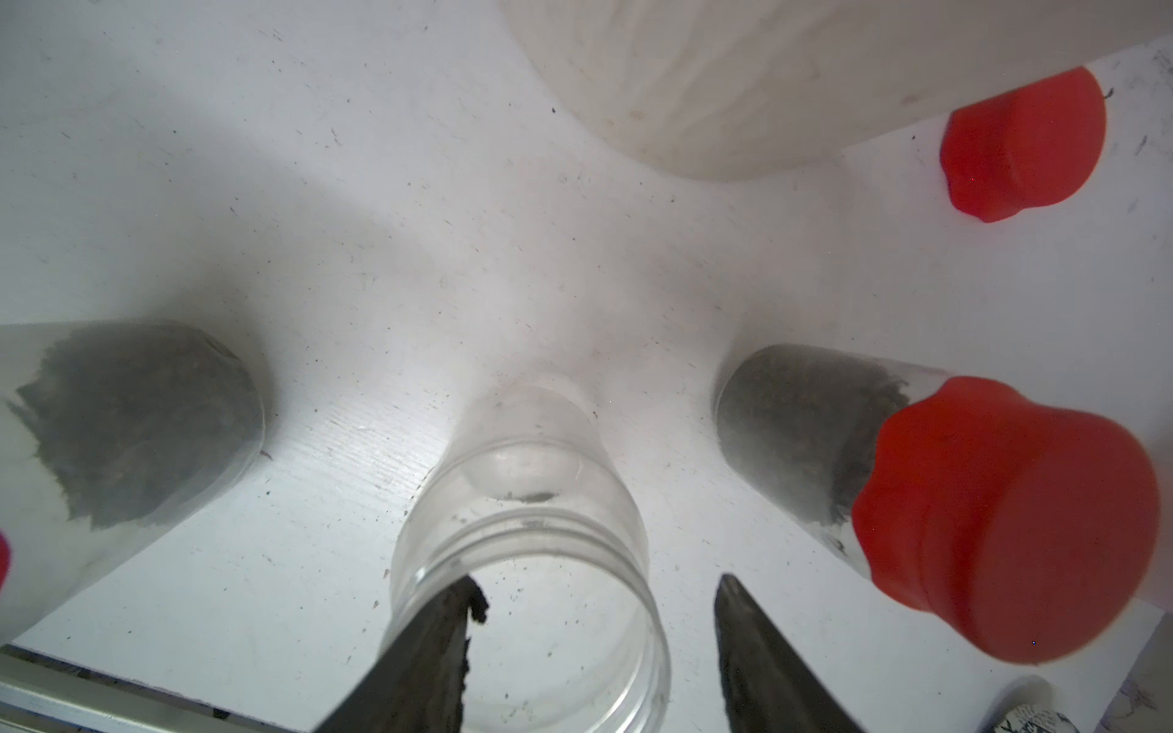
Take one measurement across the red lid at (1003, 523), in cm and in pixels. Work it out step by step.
Physical size ≈ 5.7 cm
Edges: (964, 635), (1046, 407)
Size in pixels = √((1046 - 964)² + (635 - 407)²) = 242 px
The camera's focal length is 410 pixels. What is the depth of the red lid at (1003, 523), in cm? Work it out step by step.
Distance = focal length × physical size / size in pixels = 410 × 5.7 / 242 = 9.7 cm
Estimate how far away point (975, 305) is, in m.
0.246
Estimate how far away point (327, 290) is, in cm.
17.7
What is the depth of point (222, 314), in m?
0.171
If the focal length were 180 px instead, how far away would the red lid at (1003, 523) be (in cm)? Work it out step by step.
Distance = focal length × physical size / size in pixels = 180 × 5.7 / 242 = 4.2 cm
